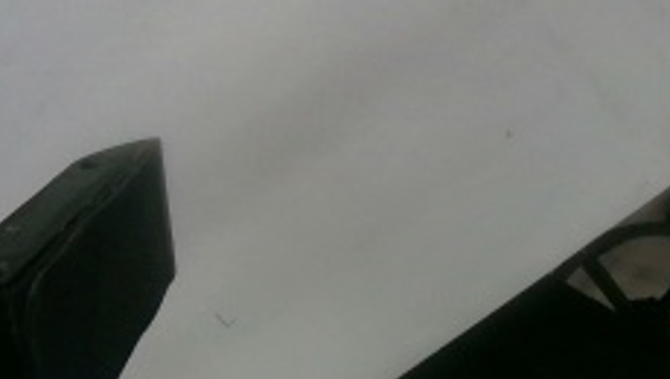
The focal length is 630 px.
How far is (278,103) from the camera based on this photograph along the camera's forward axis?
235 mm

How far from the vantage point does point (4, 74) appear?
0.237 meters

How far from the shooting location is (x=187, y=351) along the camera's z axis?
263 mm

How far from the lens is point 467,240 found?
24.5 centimetres

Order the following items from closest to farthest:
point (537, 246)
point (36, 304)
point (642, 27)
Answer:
point (36, 304)
point (642, 27)
point (537, 246)

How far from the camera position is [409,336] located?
0.257 m

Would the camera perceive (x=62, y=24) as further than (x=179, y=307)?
No

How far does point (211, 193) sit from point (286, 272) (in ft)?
0.139

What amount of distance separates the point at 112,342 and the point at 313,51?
0.164m

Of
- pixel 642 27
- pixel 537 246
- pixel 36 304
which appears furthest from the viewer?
pixel 537 246

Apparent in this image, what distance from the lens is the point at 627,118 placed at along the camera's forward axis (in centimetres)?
23.0

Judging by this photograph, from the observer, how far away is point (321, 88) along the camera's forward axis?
0.233m

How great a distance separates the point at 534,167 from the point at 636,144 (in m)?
0.040

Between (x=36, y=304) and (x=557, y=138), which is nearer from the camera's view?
(x=36, y=304)

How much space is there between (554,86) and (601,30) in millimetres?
26

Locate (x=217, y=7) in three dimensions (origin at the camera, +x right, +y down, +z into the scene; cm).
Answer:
(-4.3, -6.6, 22.7)

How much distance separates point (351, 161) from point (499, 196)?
0.192 ft

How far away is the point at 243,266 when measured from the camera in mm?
252

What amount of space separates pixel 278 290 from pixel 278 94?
77mm

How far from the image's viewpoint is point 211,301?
0.842ft

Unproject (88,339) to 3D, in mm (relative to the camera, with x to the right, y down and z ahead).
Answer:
(-28, 17, 76)

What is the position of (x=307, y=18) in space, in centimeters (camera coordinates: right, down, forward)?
(-1.0, -6.2, 22.7)

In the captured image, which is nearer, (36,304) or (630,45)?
(36,304)
